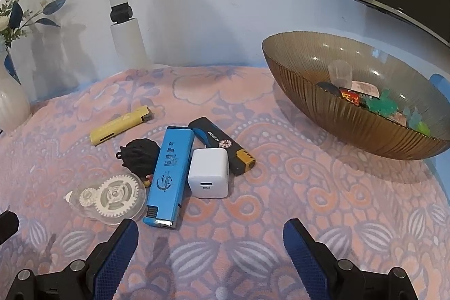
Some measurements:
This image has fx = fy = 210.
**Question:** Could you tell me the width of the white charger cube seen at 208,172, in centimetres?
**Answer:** 2.9 centimetres

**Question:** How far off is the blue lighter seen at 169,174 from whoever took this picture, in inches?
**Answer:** 6.0 inches

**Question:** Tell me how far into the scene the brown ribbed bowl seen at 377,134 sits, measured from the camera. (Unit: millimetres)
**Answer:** 116 millimetres

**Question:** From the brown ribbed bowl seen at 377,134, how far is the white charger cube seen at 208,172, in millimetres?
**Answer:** 130 millimetres

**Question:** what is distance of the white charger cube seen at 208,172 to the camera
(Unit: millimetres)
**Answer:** 144 millimetres

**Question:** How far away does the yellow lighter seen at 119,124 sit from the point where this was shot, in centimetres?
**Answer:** 22.7 centimetres

